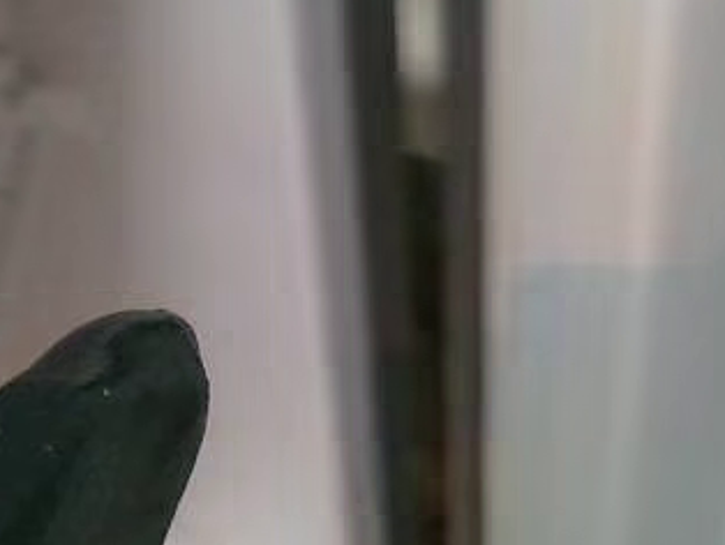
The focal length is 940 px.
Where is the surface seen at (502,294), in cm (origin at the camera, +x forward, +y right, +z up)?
(20.0, 3.0, -0.5)

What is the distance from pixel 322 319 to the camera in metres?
0.239

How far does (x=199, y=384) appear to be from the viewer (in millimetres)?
100

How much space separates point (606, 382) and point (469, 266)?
3.9cm

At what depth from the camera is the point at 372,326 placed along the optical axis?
0.784ft

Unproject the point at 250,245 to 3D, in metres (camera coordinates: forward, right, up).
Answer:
(0.244, -0.028, 0.007)

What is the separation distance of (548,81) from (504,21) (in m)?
0.014

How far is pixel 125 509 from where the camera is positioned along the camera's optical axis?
7.9 cm

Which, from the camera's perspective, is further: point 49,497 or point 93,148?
point 93,148

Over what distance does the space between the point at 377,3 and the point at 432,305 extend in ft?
0.233

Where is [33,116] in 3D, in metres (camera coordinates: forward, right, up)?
(0.288, -0.099, 0.047)

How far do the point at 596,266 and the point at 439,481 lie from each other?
0.096 meters

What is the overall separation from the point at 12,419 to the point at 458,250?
5.59 inches

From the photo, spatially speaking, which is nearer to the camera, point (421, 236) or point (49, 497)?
point (49, 497)

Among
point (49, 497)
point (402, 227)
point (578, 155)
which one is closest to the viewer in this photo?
point (49, 497)

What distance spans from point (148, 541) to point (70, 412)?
0.064ft

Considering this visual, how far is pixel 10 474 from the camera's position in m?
0.067

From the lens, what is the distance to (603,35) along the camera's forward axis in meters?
0.157

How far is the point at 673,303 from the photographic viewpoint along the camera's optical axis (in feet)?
0.558

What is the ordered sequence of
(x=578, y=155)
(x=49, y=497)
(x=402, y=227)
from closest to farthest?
(x=49, y=497)
(x=578, y=155)
(x=402, y=227)

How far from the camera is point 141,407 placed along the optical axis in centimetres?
8.2

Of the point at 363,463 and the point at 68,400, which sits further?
the point at 363,463

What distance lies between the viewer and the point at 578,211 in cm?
17.6
